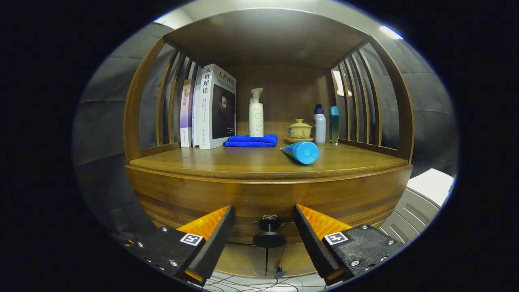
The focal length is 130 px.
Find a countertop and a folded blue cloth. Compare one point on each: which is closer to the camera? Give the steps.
Countertop: pixel (243, 162), depth ~ 19.0 cm
Folded blue cloth: pixel (251, 140), depth ~ 34.4 cm
Compare the depths: 19.0 < 34.4
Answer: countertop
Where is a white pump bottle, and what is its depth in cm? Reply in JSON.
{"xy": [256, 113], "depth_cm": 37.4}
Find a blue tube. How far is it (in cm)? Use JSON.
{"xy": [302, 152], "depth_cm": 16.7}
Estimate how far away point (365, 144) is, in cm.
28.1
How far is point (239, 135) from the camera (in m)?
0.489
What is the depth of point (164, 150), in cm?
27.1
